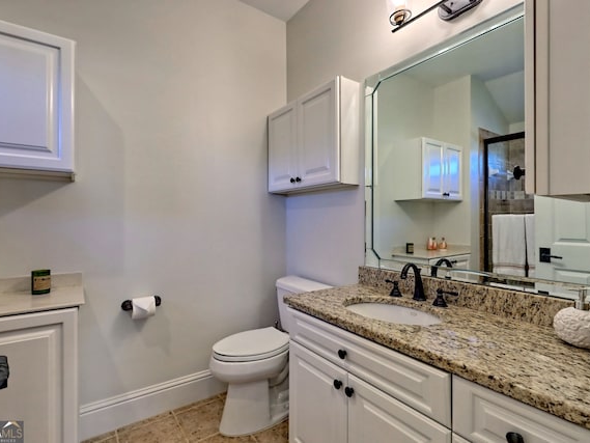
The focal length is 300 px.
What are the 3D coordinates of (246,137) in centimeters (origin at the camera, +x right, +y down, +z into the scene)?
(-37, -63, 227)

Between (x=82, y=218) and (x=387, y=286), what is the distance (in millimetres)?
1738

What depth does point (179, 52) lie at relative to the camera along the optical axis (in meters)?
1.99

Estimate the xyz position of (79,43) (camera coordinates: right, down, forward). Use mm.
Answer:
(-1200, -991, 1664)

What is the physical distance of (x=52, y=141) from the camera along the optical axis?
134 centimetres

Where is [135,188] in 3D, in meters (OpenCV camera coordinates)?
(-0.98, -0.20, 1.84)

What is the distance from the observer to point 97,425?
1.70 metres

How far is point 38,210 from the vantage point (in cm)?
157

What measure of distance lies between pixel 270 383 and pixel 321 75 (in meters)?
2.09

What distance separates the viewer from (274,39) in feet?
7.93

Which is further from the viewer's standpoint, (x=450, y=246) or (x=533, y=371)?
(x=450, y=246)

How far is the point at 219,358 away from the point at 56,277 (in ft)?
3.21

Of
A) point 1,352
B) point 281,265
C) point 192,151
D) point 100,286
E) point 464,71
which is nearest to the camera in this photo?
point 1,352

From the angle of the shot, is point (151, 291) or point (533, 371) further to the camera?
point (151, 291)

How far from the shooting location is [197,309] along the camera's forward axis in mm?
2061

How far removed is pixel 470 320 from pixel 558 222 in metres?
0.48

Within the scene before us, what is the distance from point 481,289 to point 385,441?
714 mm

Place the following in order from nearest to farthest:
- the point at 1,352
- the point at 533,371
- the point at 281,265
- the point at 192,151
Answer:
the point at 533,371
the point at 1,352
the point at 192,151
the point at 281,265

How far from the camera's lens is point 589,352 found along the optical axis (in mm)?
878

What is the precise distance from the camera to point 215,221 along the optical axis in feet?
7.00

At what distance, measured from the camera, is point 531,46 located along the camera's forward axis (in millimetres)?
786

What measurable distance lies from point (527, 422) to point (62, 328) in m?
1.59
